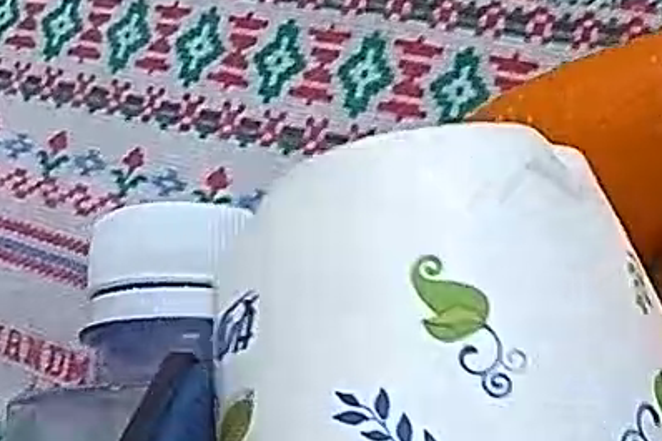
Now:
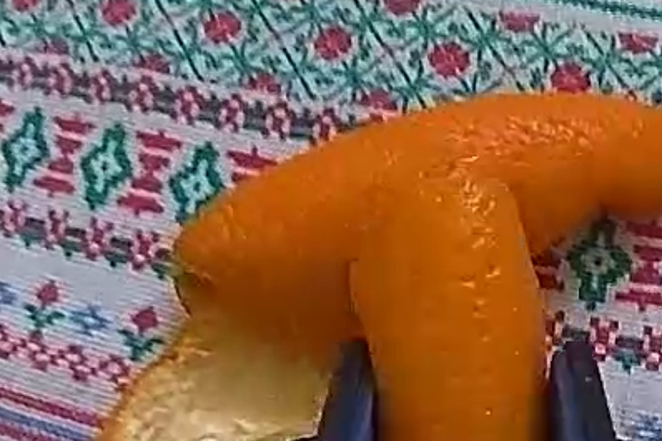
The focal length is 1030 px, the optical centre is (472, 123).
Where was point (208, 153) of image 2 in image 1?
[470, 59]
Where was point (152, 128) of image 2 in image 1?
[411, 36]
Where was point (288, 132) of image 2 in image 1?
[550, 36]
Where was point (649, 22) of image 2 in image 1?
out of view
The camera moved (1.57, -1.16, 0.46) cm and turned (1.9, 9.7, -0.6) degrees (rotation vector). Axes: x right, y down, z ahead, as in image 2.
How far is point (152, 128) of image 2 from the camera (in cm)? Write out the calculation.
Same point in image 1: (411, 36)
Lens distortion: too large to triangulate
Estimated depth ≈ 18.5 cm
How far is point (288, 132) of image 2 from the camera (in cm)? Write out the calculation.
Same point in image 1: (550, 36)
Lens distortion: small
With the camera's turn undone = (550, 36) rotated by (-1.9, -9.7, 0.6) degrees = (376, 70)
Shift in x = 376 − 288 = 88 px
Pixels from centre = 376 − 472 = -96 px
Depth = (focal length × move right − pixels from centre × move ahead) ÷ shift = (1030 × 1.57 − (-96) × 0.46) ÷ 88 = (1617.1 − (-44.16)) ÷ 88 = 1661.26 ÷ 88 = 18.9 cm
